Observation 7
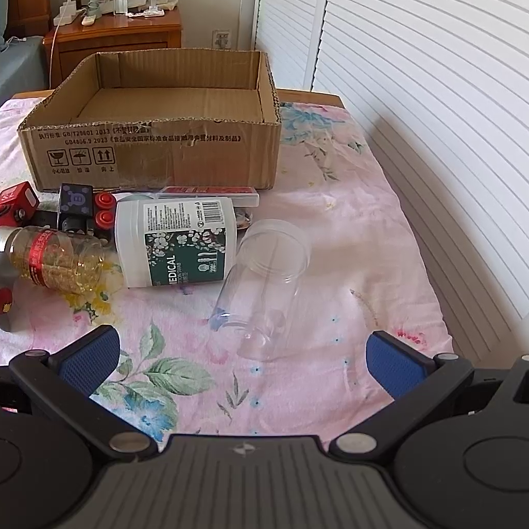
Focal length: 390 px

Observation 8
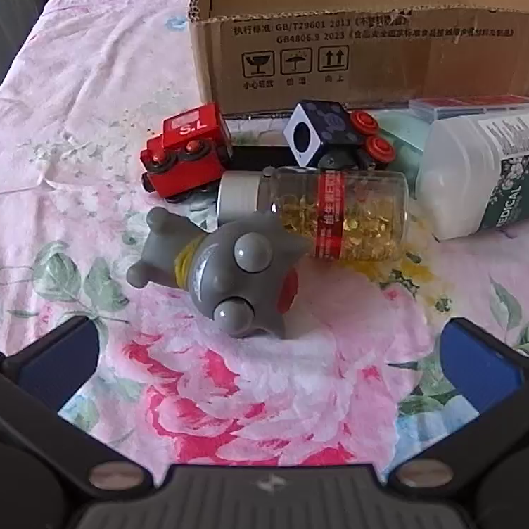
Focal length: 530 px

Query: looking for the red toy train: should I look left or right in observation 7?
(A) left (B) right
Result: A
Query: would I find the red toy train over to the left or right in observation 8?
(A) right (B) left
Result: B
